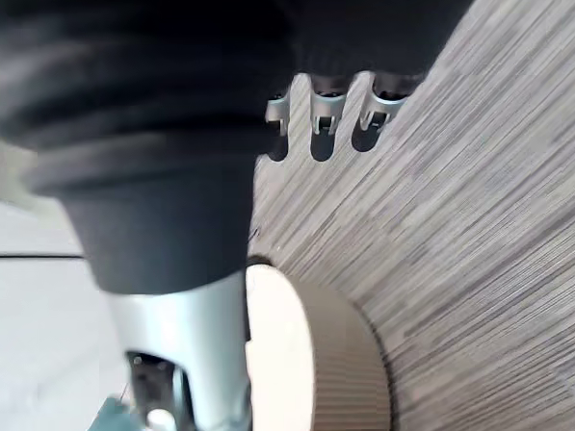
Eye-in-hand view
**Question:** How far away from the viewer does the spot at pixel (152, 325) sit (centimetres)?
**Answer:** 6.4 cm

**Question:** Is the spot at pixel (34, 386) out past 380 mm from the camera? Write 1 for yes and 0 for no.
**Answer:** 1

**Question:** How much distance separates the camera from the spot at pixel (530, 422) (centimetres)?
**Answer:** 44.9 cm

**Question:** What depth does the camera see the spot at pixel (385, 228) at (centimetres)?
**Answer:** 81.5 cm

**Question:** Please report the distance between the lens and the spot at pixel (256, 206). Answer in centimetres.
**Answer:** 152.9 cm

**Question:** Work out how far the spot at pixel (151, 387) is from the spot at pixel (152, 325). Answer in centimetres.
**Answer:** 1.7 cm

